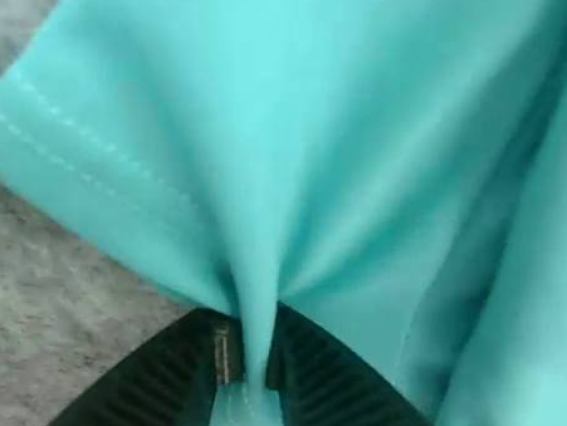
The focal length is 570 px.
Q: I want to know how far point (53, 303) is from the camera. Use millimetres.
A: From the viewpoint of this photo, point (53, 303) is 126 millimetres away.
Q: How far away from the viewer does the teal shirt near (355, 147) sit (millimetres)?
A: From the viewpoint of this photo, the teal shirt near (355, 147) is 100 millimetres away.
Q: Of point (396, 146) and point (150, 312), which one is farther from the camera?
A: For point (150, 312) versus point (396, 146), the deeper object is point (150, 312).
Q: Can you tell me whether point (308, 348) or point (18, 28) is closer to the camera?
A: The nearer to the camera, of point (308, 348) and point (18, 28), is point (18, 28).
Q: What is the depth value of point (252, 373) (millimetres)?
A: The distance between the lens and point (252, 373) is 125 millimetres.
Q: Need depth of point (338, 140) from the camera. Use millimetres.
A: The distance from the camera to point (338, 140) is 99 millimetres.
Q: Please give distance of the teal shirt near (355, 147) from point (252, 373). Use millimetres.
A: The Euclidean distance from the teal shirt near (355, 147) to point (252, 373) measures 57 millimetres.
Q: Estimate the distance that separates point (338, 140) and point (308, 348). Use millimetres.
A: Measured point to point, point (338, 140) and point (308, 348) are 40 millimetres apart.
